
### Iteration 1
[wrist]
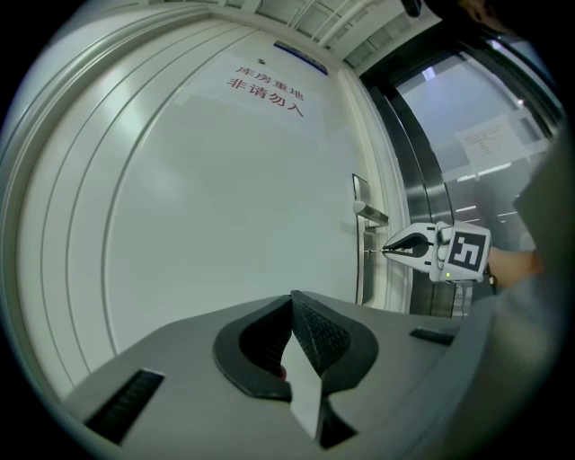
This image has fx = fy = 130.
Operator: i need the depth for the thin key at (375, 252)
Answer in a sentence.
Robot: I'd estimate 31.2 cm.

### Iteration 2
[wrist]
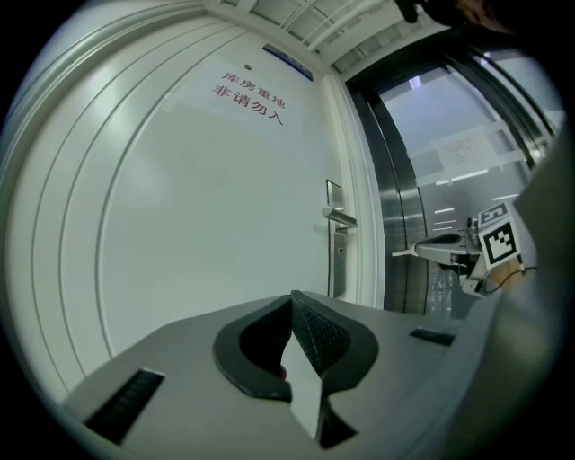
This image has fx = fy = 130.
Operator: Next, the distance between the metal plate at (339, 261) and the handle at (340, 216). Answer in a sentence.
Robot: I get 14.0 cm.
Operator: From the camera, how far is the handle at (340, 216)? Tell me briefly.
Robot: Depth: 26.4 cm.
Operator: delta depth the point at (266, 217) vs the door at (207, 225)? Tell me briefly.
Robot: Something like 6.2 cm.
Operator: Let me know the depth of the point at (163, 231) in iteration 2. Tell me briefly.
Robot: 14.2 cm.
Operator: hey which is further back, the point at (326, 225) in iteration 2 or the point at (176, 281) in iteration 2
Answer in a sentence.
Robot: I think the point at (326, 225) in iteration 2.
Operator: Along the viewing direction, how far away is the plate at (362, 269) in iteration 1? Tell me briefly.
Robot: 28.1 cm or so.
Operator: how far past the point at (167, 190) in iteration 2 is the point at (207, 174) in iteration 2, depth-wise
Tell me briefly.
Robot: Roughly 3.7 cm.
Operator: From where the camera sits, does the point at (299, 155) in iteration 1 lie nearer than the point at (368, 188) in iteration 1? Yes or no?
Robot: Yes
